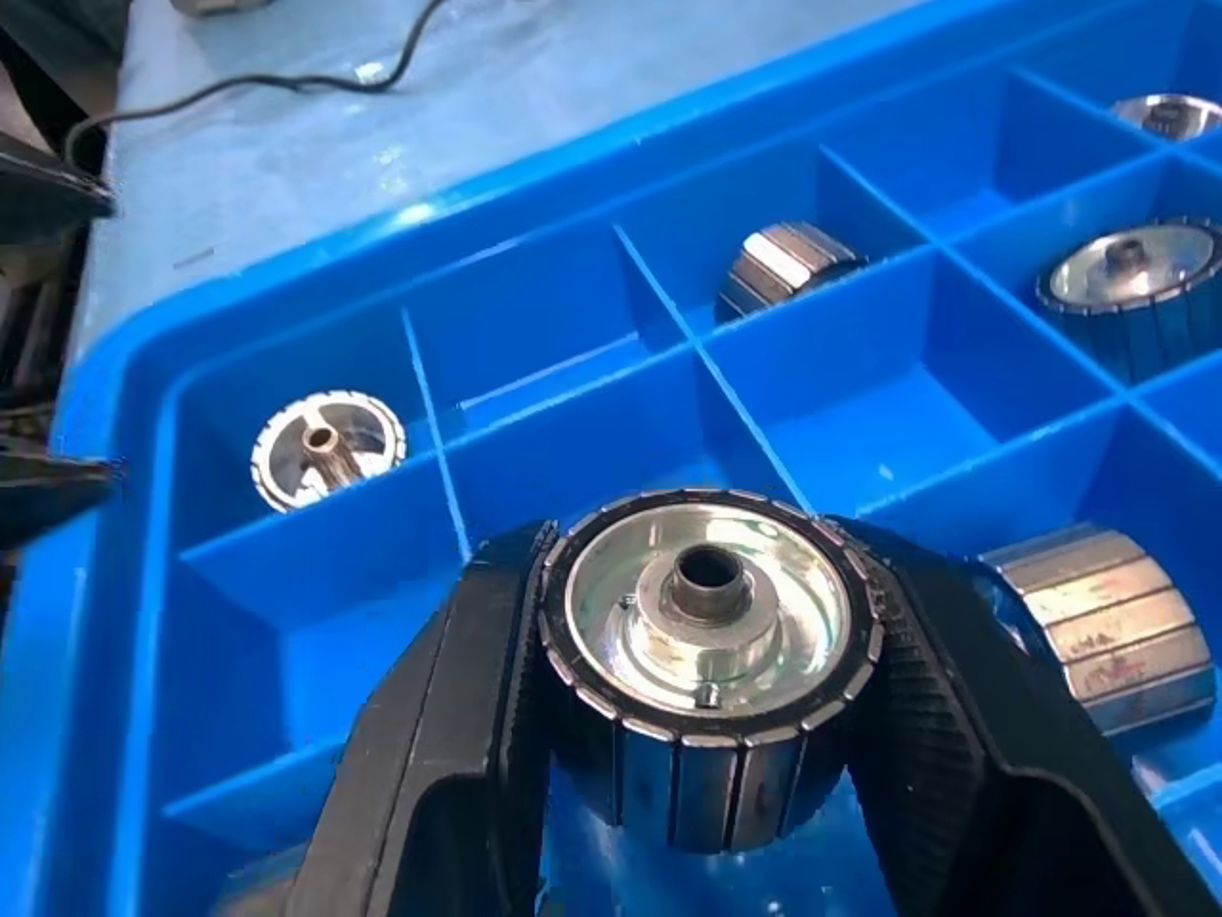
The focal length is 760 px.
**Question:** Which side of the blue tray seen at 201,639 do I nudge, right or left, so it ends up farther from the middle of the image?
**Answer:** right

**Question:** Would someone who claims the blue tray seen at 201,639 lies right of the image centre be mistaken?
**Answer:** yes

